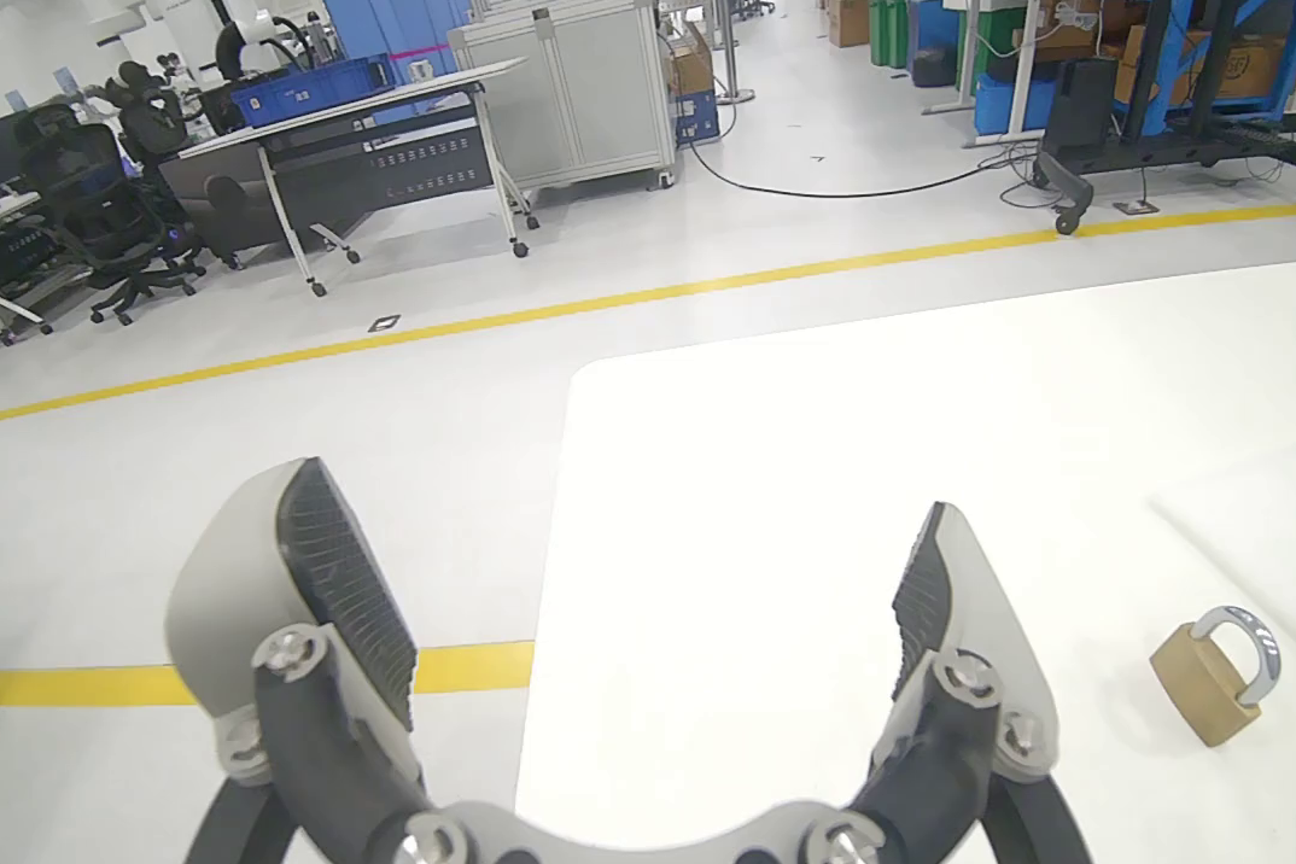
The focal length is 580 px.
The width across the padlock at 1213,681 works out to 5.1 centimetres.
